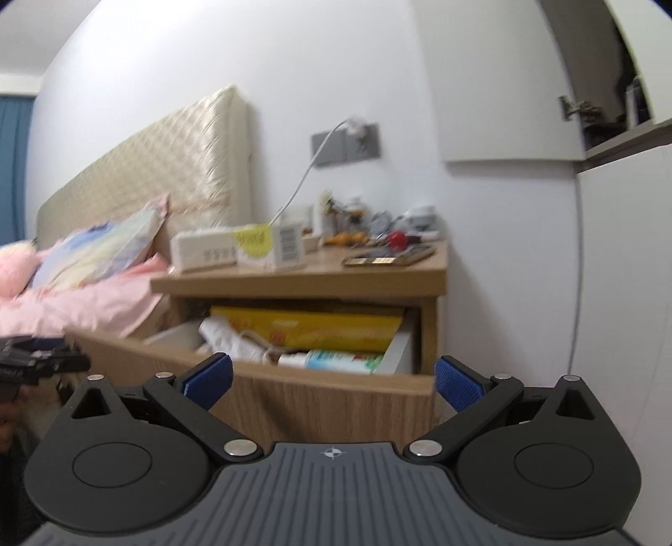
- depth gap the spot at column 255, row 305 vs the spot at column 481, row 391: 32.0 cm
- the spot at column 198, row 69 ↔ the spot at column 481, row 391 distance: 116.6 cm
- more distant: the spot at column 340, row 38 or the spot at column 198, row 69: the spot at column 198, row 69
- 3D distance between the spot at column 543, row 394 and the spot at column 255, row 305: 37.4 cm
- front-most of the spot at column 216, row 59, the spot at column 543, row 394: the spot at column 543, row 394
- the spot at column 241, row 317 camera distance: 41.1 cm
